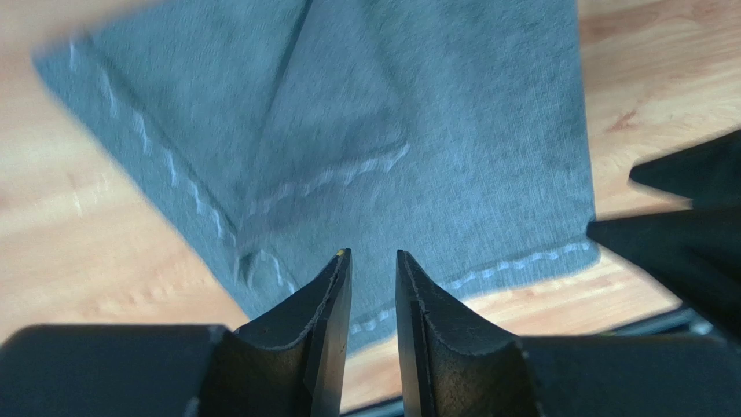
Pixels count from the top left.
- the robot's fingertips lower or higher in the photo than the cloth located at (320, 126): lower
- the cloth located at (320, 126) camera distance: 211 millimetres
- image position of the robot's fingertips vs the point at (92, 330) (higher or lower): higher
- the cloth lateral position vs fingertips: left: 31 millimetres
